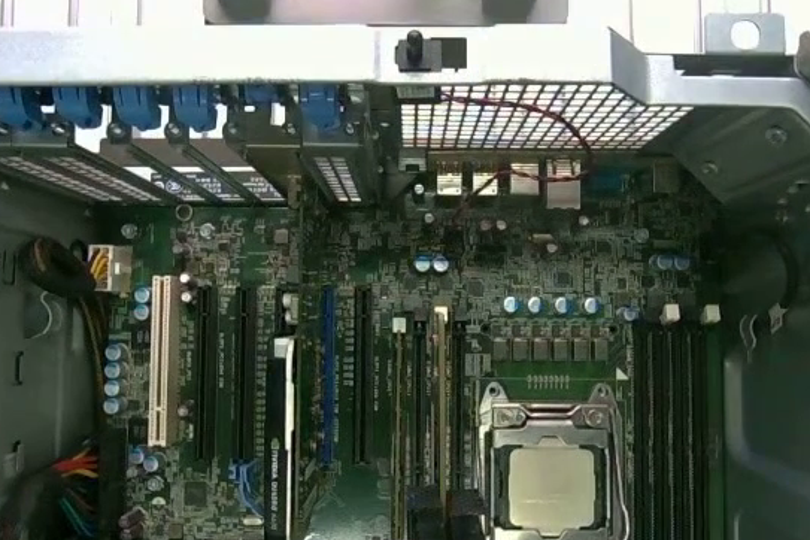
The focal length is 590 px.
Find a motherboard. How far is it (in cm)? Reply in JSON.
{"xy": [339, 382], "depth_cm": 30.8}
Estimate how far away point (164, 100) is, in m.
0.200
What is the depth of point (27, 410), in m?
0.256
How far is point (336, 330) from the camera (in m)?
0.309
